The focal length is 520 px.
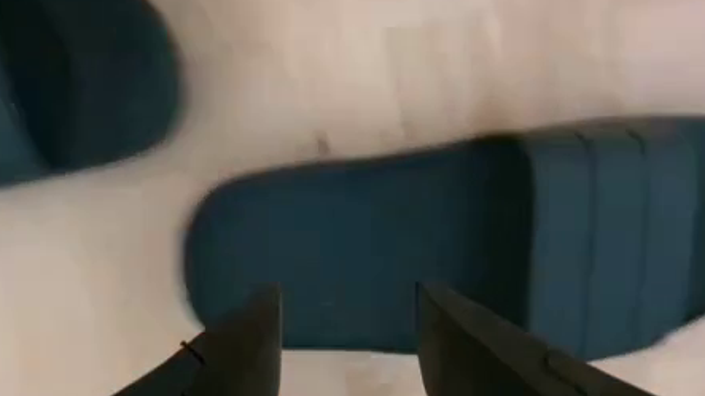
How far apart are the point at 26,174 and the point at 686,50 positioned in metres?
0.27

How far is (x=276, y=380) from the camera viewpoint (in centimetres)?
9.0

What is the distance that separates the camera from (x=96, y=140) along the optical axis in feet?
0.63

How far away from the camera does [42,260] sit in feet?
0.69

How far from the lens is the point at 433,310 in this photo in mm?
94

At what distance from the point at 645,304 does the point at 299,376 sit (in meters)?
0.14

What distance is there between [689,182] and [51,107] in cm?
23.0

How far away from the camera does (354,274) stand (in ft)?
0.71

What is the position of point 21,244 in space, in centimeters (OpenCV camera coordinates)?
(-14.5, 2.0, 20.9)

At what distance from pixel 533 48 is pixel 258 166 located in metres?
0.12

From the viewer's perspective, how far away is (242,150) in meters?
0.21

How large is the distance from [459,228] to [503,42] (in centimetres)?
7.7

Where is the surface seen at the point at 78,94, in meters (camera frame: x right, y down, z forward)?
(-0.106, -0.040, 0.189)

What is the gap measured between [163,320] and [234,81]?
10.8cm

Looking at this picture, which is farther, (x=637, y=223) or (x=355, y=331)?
(x=355, y=331)

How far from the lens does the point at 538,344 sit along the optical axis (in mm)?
78

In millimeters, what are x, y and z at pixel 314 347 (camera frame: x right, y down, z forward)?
(-17, 65, 220)

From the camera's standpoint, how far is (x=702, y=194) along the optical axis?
20.5 cm

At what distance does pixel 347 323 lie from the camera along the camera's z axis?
219 millimetres
